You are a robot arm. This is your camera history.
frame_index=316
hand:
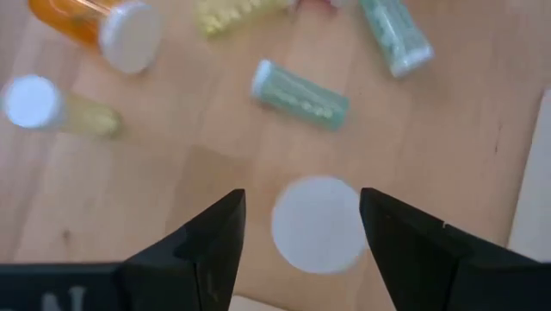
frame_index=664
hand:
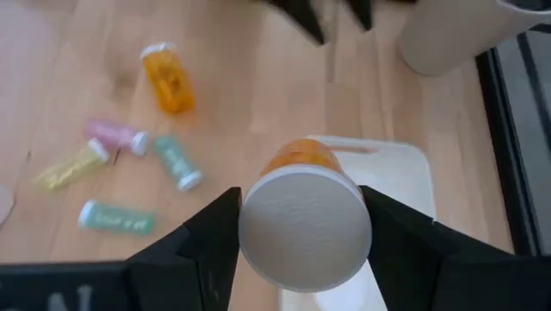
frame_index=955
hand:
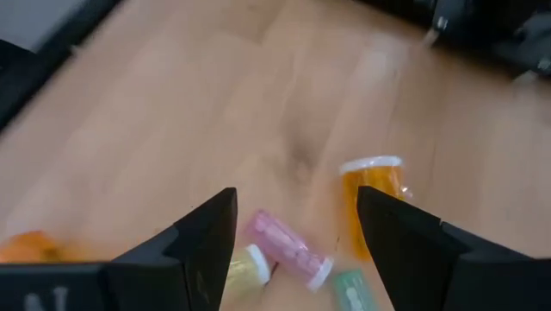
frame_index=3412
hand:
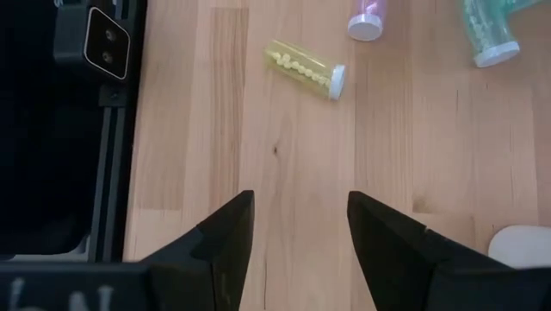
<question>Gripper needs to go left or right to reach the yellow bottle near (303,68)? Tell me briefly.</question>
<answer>Right for the yellow bottle near (303,68).</answer>
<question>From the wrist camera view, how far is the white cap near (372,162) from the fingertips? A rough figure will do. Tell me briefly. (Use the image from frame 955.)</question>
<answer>It measures 15 cm.</answer>
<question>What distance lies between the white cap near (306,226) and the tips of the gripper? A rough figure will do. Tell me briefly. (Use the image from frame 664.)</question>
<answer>About 2 cm from the white cap near (306,226).</answer>
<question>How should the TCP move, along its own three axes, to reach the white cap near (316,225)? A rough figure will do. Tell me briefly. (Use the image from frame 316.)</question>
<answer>1 cm to the right, 2 cm down and 1 cm forward to get there.</answer>
